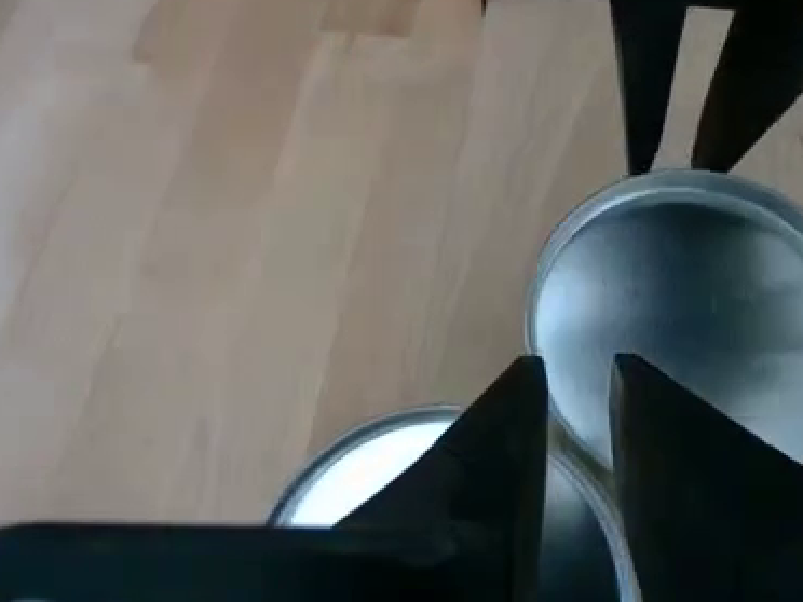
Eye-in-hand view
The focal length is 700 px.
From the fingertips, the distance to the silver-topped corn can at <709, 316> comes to 48 mm.
